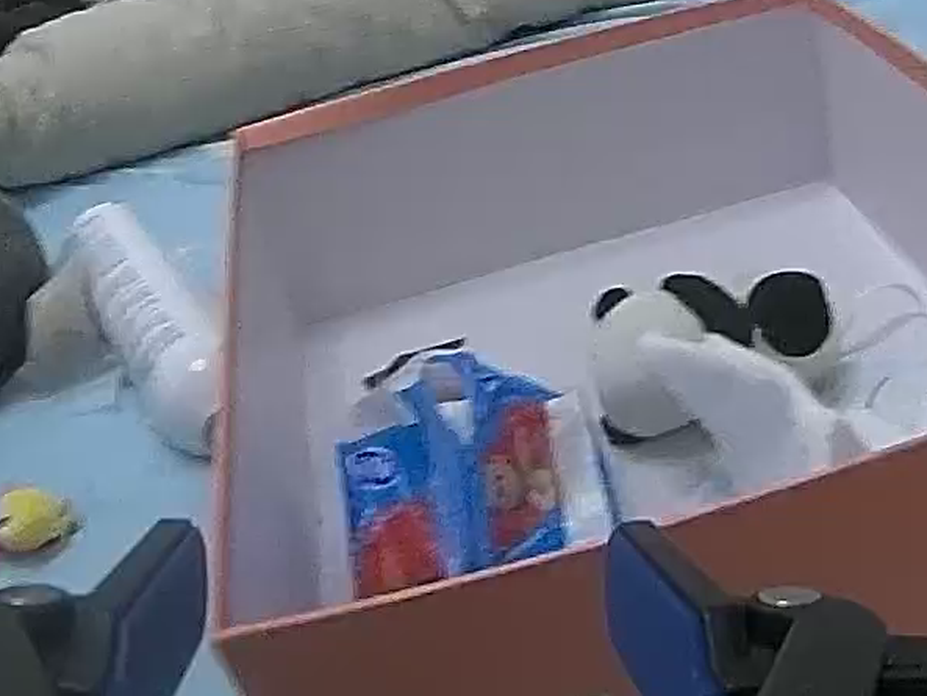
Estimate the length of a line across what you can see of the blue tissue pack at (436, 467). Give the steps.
Actual size: about 8.5 cm
Endpoints: (340, 480), (560, 452)
Apparent size = sqrt((560 - 340)^2 + (480 - 452)^2) = 222 px
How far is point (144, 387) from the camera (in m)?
0.548
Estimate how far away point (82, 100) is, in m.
0.804
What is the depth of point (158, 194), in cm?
78.4
